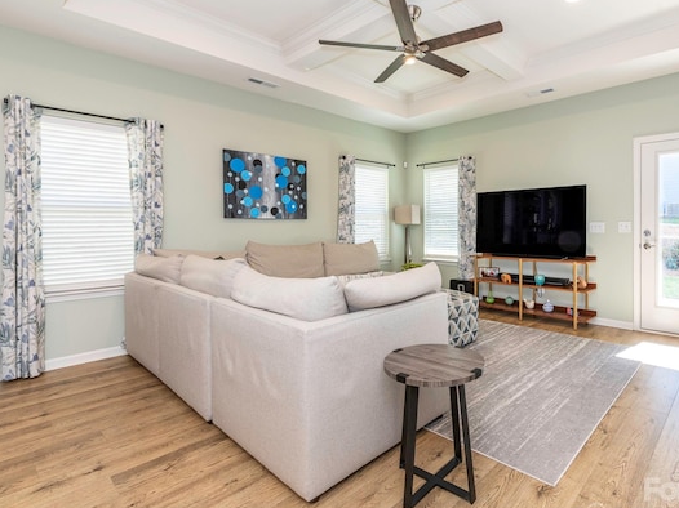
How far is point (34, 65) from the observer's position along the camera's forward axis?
335 cm

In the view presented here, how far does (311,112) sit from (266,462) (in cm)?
442

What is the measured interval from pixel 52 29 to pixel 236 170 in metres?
1.92

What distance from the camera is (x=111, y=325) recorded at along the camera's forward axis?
382cm

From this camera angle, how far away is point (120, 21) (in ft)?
10.3

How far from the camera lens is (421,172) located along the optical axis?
251 inches

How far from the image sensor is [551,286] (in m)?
4.52

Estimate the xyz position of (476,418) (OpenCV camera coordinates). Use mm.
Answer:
(865, 1026, 2401)

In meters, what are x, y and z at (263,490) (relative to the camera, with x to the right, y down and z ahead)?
(-0.34, 1.08, 1.83)

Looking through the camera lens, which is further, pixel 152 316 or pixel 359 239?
pixel 359 239

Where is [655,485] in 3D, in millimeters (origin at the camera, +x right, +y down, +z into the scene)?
(1462, 1070, 1730)

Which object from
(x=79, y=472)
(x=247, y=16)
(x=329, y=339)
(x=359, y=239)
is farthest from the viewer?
(x=359, y=239)

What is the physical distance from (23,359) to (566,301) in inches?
220

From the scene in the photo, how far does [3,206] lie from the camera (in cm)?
329

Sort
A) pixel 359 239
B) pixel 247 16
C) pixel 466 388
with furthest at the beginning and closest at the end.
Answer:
pixel 359 239 > pixel 247 16 > pixel 466 388

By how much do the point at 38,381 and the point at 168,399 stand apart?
1.25 metres

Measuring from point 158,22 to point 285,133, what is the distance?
1898 millimetres

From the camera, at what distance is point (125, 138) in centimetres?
382

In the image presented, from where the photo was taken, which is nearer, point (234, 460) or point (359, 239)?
point (234, 460)

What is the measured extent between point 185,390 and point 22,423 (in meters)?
0.97

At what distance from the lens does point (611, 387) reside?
2770 mm

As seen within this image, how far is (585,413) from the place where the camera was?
241 cm

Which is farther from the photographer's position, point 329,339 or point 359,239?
point 359,239
